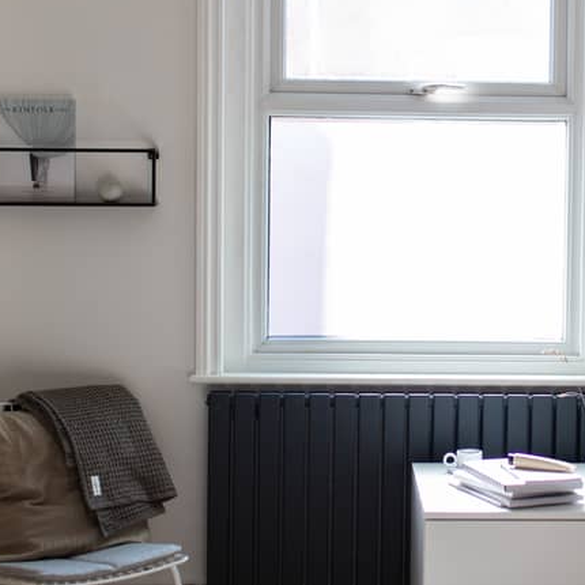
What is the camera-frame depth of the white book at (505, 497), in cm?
343.2
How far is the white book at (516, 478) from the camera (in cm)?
344.1
